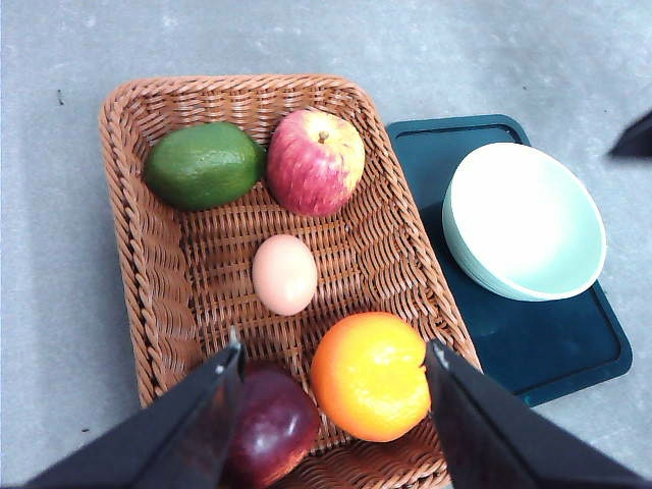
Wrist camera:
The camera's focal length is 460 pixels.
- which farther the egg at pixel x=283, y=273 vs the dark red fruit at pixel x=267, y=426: The egg
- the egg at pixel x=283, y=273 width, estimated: 4.3 centimetres
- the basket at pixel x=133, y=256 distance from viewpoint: 26.9 centimetres
